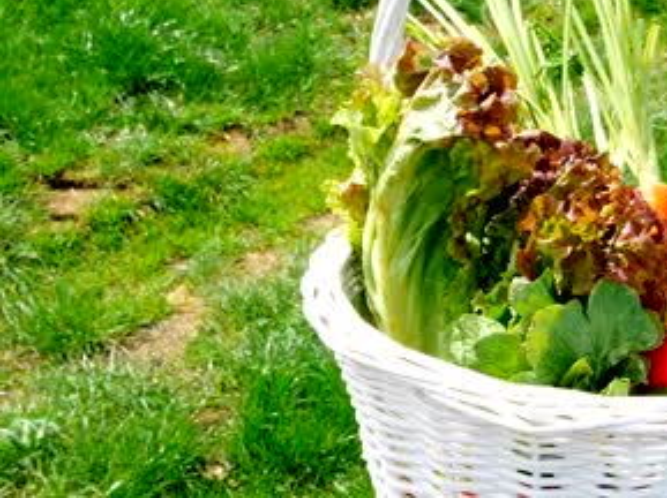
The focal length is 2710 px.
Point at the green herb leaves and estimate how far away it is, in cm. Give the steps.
Location: (564, 340)
Edge pixels: (451, 342), (663, 337)
Size in pixels = sqrt((663 - 451)^2 + (342 - 337)^2) = 212 px
Real size: about 13.2 cm
Depth = focal length * real size / size in pixels = 2710 * 13.2 / 212 = 168.7 cm
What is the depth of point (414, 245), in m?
1.746
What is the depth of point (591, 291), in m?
1.699
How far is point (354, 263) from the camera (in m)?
1.784
